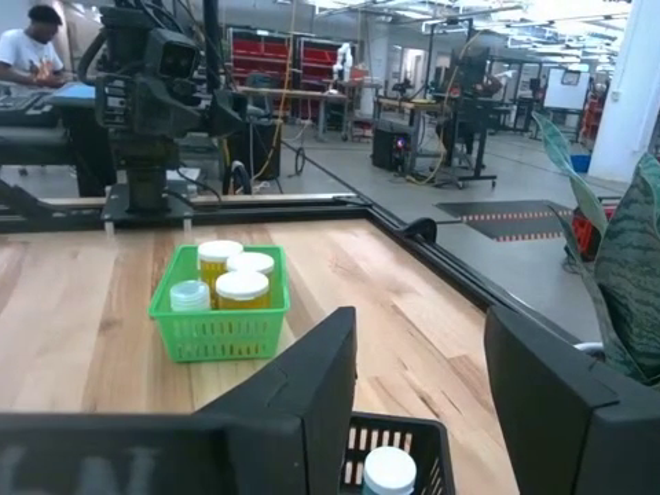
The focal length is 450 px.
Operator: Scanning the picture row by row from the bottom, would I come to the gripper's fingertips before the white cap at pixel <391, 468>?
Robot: no
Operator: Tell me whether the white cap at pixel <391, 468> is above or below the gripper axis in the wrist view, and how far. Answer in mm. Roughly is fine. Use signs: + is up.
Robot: -135
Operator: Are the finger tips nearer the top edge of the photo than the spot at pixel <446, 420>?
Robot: yes
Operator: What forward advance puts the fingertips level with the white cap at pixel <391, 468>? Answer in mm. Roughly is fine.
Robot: 84
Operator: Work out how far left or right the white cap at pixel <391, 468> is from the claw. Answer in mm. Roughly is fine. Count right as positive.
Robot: -3
